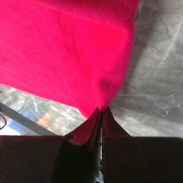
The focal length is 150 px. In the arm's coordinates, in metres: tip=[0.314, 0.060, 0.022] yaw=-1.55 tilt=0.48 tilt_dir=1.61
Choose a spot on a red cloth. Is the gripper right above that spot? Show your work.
Red cloth: pixel (67, 49)
Going straight down, the gripper lands at: (107, 102)
Offset right in the picture ≈ -0.034 m
Offset up in the picture ≈ 0.056 m
Picture right, in the arm's axes = (cos(yaw), sin(yaw)) = (cos(-1.55), sin(-1.55)) = (0.021, -1.000)
Picture up, in the arm's axes = (-sin(yaw), cos(yaw)) = (1.000, 0.021)
Move = offset right * picture right + offset up * picture up = -0.034 * (0.021, -1.000) + 0.056 * (1.000, 0.021) = (0.055, 0.035) m
New position = tip + move = (0.314, 0.060) + (0.055, 0.035) = (0.369, 0.095) m
Length of the move = sqrt(0.055^2 + 0.035^2) = 0.065 m
Lined up (within 0.02 m)? 0.065 >= 0.02, so no
